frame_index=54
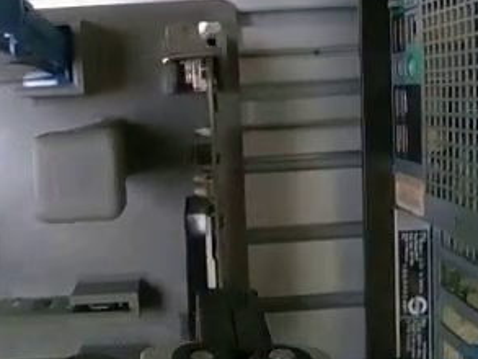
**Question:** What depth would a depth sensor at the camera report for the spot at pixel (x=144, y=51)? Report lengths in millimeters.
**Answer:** 338 millimeters

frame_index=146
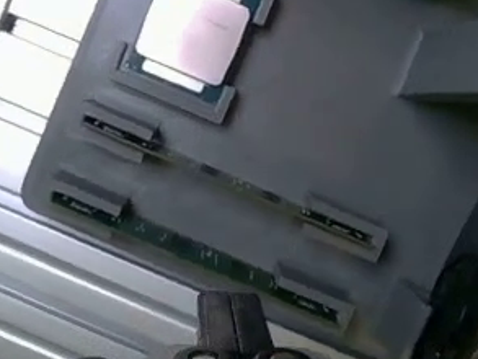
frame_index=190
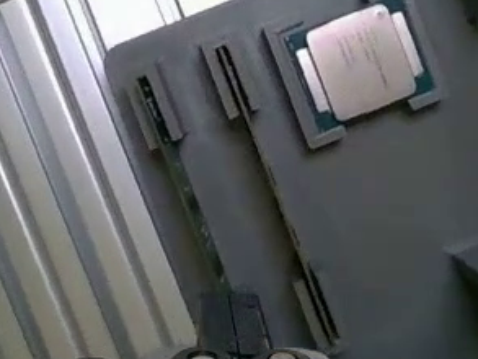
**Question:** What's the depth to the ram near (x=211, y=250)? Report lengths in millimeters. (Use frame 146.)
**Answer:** 301 millimeters

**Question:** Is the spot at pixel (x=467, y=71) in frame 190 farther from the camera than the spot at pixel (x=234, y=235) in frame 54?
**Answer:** no

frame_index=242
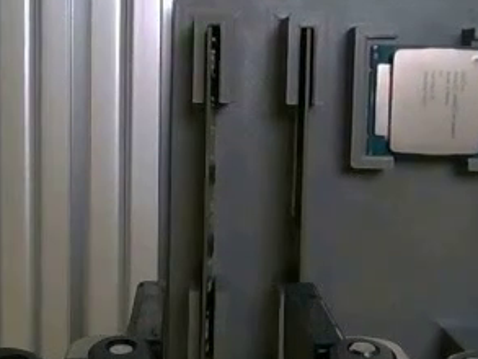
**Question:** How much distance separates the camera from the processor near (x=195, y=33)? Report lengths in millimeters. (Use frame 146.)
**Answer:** 279 millimeters

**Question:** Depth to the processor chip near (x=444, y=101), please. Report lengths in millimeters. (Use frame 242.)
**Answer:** 262 millimeters

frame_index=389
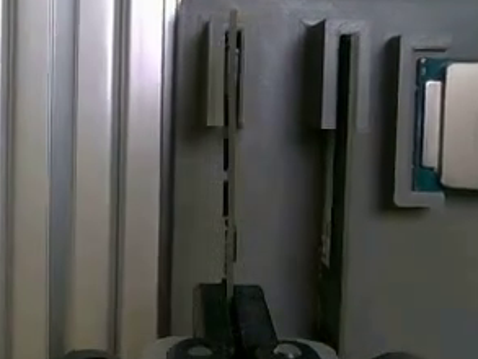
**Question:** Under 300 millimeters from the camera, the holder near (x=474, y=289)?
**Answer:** yes

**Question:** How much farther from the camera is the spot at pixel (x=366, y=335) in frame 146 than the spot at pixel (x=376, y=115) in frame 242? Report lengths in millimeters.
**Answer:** 50 millimeters

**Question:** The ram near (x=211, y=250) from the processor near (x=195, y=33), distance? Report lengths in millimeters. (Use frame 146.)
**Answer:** 100 millimeters

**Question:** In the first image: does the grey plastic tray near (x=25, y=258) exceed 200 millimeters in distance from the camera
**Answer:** yes

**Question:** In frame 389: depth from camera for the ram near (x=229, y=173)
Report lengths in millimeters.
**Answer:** 224 millimeters

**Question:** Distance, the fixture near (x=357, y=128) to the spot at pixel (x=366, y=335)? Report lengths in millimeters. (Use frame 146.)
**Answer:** 97 millimeters

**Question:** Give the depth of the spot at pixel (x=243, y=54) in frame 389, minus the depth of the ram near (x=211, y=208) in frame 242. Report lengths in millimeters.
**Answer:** -67 millimeters

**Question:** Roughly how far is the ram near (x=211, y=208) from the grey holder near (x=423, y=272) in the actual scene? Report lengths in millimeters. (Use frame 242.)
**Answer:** 97 millimeters

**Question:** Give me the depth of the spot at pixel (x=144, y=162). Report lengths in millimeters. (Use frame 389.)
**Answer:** 229 millimeters

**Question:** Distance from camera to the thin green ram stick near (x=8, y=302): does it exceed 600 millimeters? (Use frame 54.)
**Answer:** no

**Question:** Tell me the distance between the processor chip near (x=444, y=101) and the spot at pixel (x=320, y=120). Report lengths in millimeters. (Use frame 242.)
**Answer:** 49 millimeters

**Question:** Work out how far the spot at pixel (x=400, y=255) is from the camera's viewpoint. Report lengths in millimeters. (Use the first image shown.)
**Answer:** 354 millimeters

